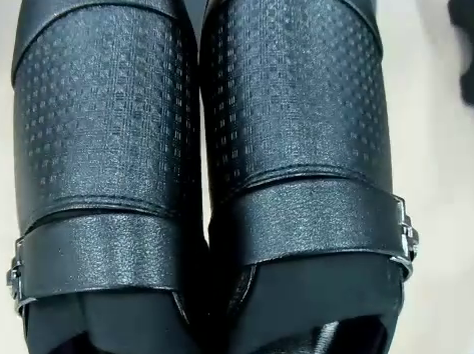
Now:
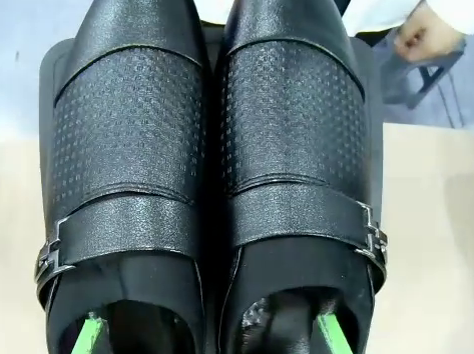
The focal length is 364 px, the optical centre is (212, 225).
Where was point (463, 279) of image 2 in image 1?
[435, 65]
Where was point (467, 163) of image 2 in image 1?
out of view
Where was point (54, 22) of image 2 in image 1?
out of view
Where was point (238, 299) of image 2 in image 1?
on the gripper
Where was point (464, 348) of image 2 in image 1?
[442, 121]
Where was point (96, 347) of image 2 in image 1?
on the gripper
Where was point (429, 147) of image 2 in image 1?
out of view
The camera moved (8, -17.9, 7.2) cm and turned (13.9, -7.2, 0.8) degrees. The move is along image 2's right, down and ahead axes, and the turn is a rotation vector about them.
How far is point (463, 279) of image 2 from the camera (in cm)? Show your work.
Same point in image 1: (435, 65)
Lens distortion: too large to triangulate
Depth ≈ 31.5 cm
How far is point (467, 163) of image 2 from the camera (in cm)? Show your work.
Same point in image 1: out of view, so can't triangulate
Depth ≈ 32.6 cm
